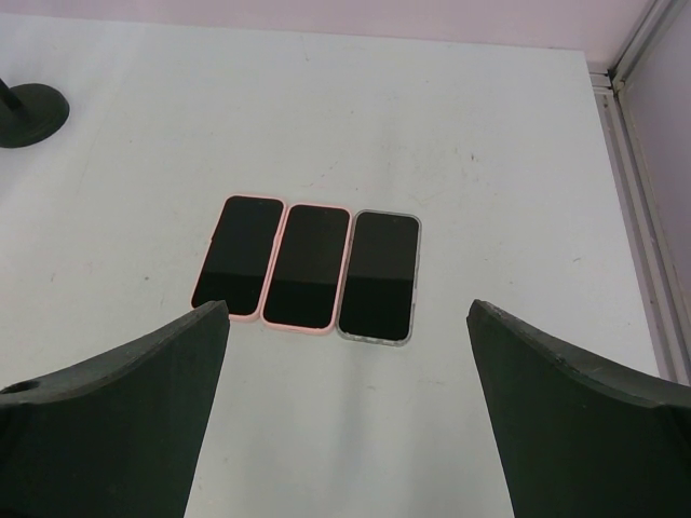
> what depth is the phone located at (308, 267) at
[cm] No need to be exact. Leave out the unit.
45
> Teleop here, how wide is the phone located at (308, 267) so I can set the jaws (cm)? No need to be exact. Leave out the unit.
7
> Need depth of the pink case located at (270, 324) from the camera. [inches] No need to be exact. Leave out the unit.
17
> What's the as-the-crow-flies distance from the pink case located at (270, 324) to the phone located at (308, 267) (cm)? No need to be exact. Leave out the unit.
7
